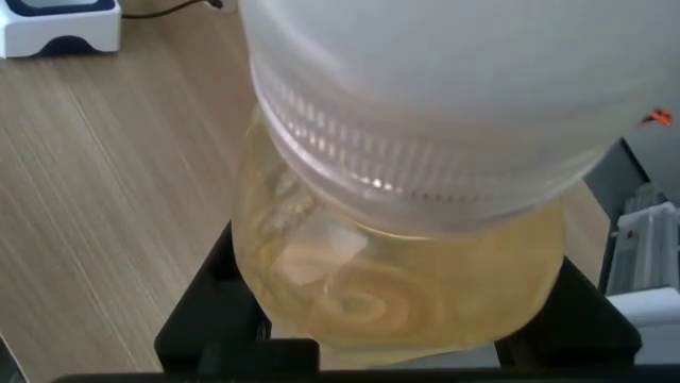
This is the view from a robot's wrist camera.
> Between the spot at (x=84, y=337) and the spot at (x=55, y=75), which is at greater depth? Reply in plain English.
For the spot at (x=84, y=337) versus the spot at (x=55, y=75), the deeper object is the spot at (x=55, y=75).
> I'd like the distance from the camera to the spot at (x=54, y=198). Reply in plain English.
The picture puts the spot at (x=54, y=198) at a depth of 0.330 meters.
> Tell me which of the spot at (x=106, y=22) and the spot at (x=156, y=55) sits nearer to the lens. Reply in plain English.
Of the spot at (x=106, y=22) and the spot at (x=156, y=55), the lower depth value goes to the spot at (x=106, y=22).
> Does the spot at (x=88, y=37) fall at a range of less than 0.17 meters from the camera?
No
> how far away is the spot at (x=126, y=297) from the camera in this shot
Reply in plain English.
Seen from the camera, the spot at (x=126, y=297) lies at a depth of 0.334 meters.
